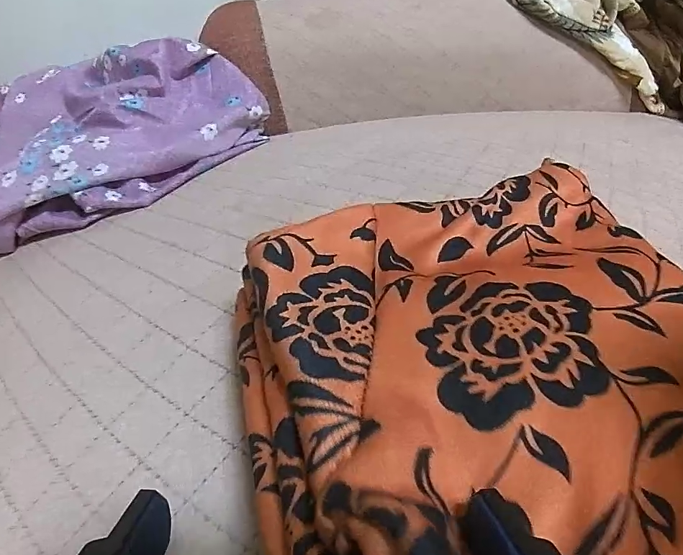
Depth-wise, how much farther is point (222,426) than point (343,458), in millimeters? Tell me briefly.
In this image, point (222,426) is behind point (343,458) by roughly 85 mm.
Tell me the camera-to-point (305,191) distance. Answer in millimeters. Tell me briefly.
Point (305,191) lies at roughly 402 mm from the camera.
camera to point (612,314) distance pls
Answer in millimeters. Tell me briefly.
Point (612,314) has a depth from the camera of 159 mm.
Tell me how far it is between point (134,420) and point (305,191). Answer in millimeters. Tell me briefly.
The segment joining point (134,420) and point (305,191) has a length of 261 mm.
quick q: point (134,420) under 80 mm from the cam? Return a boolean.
false
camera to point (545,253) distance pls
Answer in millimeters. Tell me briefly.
Point (545,253) is at a depth of 218 mm.
